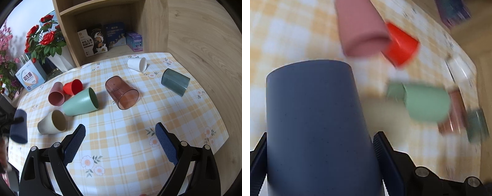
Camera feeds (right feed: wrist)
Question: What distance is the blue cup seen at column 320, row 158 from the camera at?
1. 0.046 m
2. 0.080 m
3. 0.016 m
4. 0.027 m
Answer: 2. 0.080 m

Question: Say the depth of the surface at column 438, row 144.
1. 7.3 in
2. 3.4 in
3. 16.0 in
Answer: 3. 16.0 in

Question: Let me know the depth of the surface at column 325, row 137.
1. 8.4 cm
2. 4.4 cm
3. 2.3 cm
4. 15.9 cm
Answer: 1. 8.4 cm

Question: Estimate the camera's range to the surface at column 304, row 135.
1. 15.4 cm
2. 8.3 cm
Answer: 2. 8.3 cm

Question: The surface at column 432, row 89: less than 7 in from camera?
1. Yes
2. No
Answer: 2. No

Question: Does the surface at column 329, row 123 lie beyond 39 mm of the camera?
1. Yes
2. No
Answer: 1. Yes

